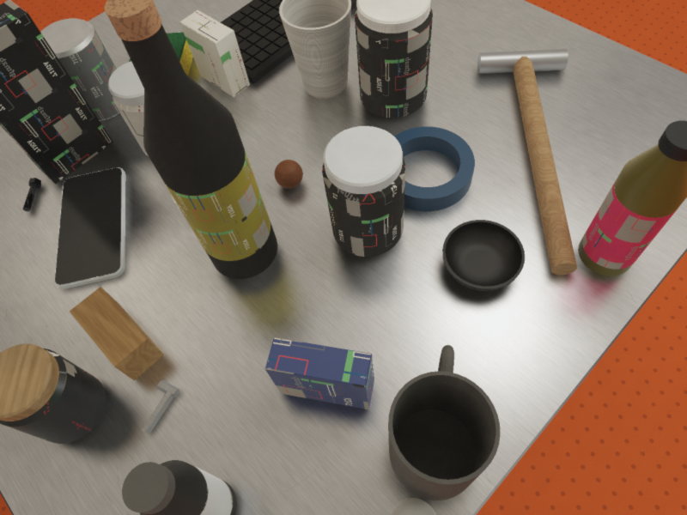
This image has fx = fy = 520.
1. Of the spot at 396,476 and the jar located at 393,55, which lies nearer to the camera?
The spot at 396,476
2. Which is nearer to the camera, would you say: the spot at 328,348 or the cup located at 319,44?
The spot at 328,348
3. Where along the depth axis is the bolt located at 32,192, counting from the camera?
About 64.5 centimeters
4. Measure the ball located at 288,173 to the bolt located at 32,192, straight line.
About 32.6 centimeters
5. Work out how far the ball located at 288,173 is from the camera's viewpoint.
About 60.0 centimeters
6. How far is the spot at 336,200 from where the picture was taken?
About 49.3 centimeters
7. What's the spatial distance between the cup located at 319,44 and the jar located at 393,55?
About 9.4 centimeters
